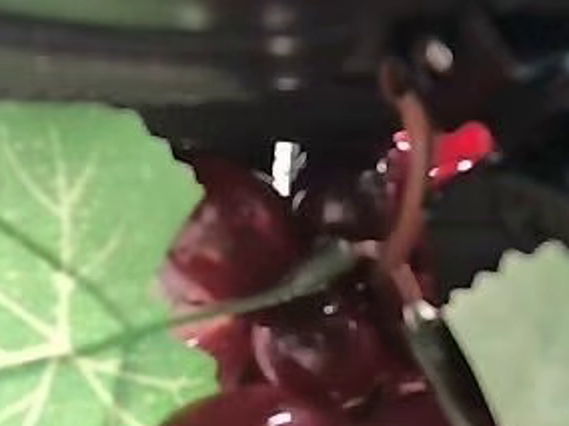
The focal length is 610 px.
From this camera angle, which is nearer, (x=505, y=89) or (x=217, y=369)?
(x=505, y=89)

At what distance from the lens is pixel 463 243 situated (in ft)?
0.250

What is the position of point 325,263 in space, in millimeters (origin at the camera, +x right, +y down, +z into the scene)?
(6, 7, 93)

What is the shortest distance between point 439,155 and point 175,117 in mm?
31

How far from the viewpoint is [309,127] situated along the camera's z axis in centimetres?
8.3

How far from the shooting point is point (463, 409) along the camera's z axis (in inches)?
2.97

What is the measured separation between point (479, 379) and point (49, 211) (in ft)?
0.182

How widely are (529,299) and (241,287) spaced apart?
0.132 ft

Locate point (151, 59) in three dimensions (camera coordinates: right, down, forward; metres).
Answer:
(-0.013, -0.015, 0.062)

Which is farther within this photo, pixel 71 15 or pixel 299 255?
pixel 299 255

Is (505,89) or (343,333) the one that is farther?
(343,333)

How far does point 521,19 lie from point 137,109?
3.9 centimetres

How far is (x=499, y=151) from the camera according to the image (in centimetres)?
7.0

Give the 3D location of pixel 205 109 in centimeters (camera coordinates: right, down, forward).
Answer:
(-1.0, -1.2, 7.7)

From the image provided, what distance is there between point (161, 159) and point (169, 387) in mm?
33

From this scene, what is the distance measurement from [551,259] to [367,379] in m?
0.032

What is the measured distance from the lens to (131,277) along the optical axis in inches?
3.19

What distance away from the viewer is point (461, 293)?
7.5 centimetres

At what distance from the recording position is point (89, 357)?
80 millimetres

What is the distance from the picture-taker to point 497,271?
0.246ft

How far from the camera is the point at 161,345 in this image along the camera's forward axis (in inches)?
3.38
